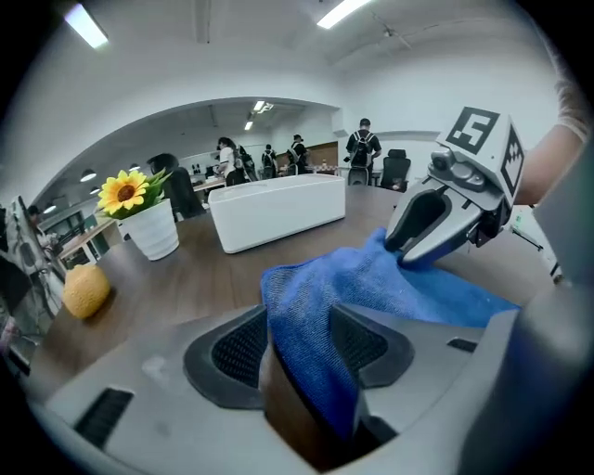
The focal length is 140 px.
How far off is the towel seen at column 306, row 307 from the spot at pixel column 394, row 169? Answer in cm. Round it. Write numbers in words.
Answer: Two hundred eighty-five centimetres
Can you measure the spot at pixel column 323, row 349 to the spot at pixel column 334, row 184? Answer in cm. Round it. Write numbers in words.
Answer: Twenty-six centimetres
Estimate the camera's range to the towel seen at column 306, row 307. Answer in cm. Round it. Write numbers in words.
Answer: Eleven centimetres
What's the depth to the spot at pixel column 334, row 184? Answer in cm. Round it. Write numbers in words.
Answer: Twenty-six centimetres
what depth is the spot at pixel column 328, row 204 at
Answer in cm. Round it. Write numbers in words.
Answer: Twenty-seven centimetres
